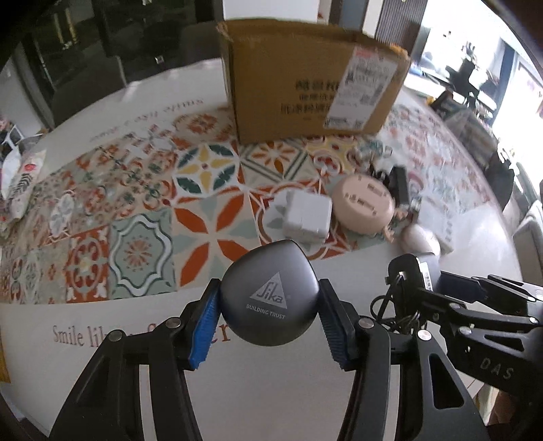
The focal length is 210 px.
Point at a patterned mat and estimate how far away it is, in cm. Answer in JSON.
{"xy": [142, 203], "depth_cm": 21.9}
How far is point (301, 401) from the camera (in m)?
0.14
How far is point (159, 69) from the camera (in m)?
0.88
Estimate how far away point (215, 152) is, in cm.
25.3
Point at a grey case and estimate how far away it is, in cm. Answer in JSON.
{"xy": [269, 299], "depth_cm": 8.3}
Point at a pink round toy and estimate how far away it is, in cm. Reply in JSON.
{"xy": [363, 207], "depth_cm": 18.4}
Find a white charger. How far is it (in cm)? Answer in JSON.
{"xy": [305, 217], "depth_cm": 18.5}
